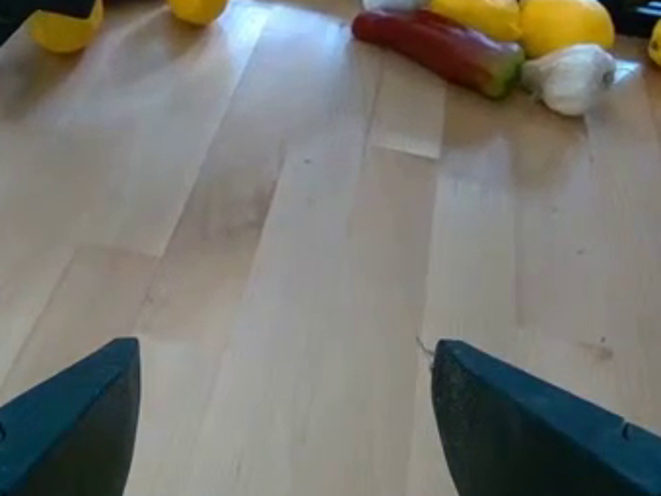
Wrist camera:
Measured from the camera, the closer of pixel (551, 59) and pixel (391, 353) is pixel (391, 353).
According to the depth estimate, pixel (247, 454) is 274mm from the camera.
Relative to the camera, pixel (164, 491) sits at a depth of 258mm.
